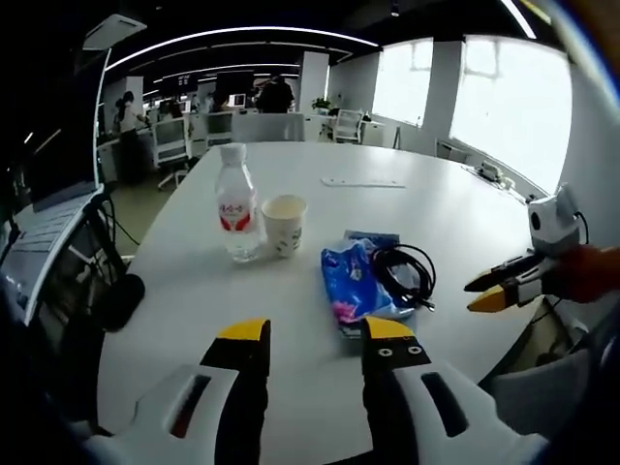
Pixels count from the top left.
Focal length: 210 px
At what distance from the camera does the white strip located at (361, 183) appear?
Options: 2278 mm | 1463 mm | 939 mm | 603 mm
603 mm
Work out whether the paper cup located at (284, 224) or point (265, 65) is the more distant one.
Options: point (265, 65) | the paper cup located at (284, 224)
point (265, 65)
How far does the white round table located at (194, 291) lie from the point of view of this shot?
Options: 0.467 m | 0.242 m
0.242 m
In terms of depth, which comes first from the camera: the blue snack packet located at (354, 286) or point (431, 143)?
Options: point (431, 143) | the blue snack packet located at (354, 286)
the blue snack packet located at (354, 286)
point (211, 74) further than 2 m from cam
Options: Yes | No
Yes
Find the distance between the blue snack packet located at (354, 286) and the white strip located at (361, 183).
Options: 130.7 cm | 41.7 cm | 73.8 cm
41.7 cm
